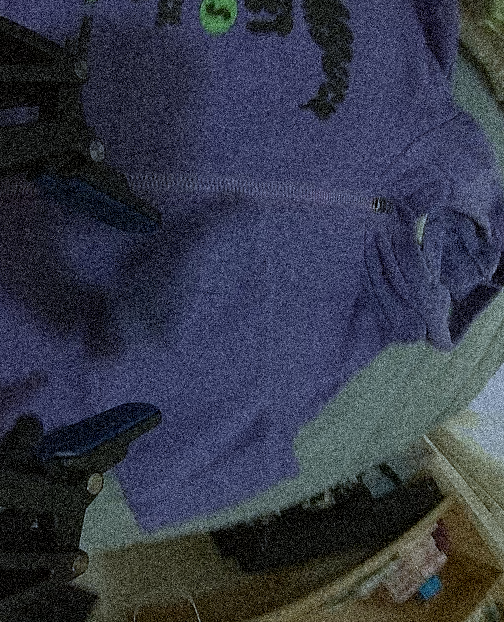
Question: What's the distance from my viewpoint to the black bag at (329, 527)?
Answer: 0.729m from the camera.

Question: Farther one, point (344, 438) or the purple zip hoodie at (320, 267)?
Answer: Point (344, 438), I'd say.

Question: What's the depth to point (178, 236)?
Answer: Roughly 0.151m from the viewpoint.

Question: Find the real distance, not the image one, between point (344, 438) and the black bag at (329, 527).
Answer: Best guess: 0.551m.

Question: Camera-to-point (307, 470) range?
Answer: The depth is 0.448m.

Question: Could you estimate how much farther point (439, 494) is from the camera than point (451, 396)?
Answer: I'd say 0.192m.

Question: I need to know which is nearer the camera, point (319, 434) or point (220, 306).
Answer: Closer: point (220, 306)

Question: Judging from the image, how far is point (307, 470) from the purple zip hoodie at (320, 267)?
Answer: 0.384m or so.

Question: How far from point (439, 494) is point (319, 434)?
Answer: Close to 0.859m.

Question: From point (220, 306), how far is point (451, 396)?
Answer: About 0.677m.

